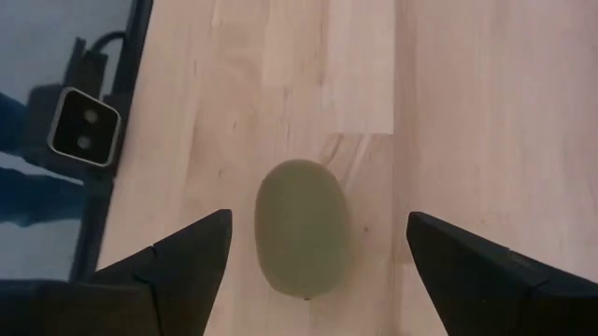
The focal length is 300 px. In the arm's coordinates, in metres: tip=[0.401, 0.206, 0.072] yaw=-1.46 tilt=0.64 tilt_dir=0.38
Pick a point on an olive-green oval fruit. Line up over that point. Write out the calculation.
Olive-green oval fruit: pixel (301, 229)
Going straight down, the gripper lands at: (334, 228)
Gap right in the picture: about -0.015 m
Gap up in the picture: about 0.000 m
Picture right, in the arm's axes = (cos(yaw), sin(yaw)) = (cos(-1.46), sin(-1.46)) = (0.111, -0.994)
Picture up, in the arm's axes = (-sin(yaw), cos(yaw)) = (0.994, 0.111)
Move = gap right * picture right + gap up * picture up = -0.015 * (0.111, -0.994) + 0.000 * (0.994, 0.111) = (-0.002, 0.015) m
Goal = tip + move = (0.401, 0.206) + (-0.002, 0.015) = (0.399, 0.221) m
Length of the move = sqrt((-0.002)^2 + 0.015^2) = 0.015 m
Lined up already (within 0.02 m)? 0.015 < 0.02, so yes
